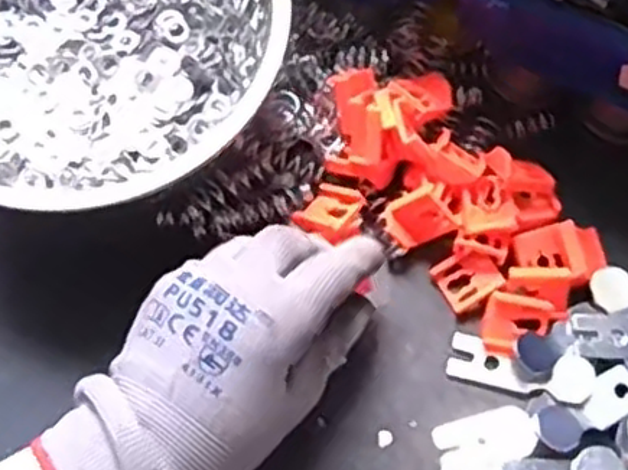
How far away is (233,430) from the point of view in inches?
12.98

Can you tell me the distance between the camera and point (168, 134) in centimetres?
37.8

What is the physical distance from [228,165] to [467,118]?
121 millimetres

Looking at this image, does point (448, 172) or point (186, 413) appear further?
point (448, 172)

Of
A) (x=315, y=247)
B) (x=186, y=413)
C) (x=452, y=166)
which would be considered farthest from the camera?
(x=452, y=166)

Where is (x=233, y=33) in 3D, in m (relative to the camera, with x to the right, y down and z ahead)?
(-0.037, -0.093, 0.396)

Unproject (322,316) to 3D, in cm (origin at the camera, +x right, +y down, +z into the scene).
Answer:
(0.3, 3.2, 34.3)

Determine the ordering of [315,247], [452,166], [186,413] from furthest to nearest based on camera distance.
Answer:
[452,166], [315,247], [186,413]

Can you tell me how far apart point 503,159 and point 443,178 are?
2.9cm

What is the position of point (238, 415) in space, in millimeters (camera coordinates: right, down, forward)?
(-28, 68, 328)

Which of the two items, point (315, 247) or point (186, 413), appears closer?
point (186, 413)

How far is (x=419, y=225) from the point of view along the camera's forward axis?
1.341 ft

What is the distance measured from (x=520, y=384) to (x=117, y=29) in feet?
0.813

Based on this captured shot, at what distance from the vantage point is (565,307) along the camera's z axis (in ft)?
1.326

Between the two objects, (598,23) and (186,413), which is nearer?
(186,413)

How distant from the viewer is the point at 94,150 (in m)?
0.381

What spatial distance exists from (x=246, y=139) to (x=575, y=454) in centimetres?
21.4

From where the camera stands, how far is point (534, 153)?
428 mm

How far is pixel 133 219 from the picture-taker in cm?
42.2

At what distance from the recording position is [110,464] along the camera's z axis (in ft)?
1.068

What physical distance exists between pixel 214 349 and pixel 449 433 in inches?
4.98

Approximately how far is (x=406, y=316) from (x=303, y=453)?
8.0 cm

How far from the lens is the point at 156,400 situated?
32.9 centimetres
